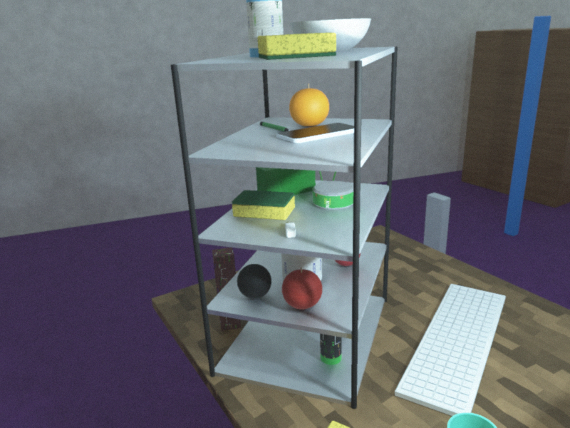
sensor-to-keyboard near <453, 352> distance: 94.9 centimetres
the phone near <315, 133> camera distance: 86.8 centimetres
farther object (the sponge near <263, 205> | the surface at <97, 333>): the surface at <97, 333>
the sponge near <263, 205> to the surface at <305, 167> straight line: 19.8 centimetres
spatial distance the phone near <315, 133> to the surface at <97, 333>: 170.0 centimetres
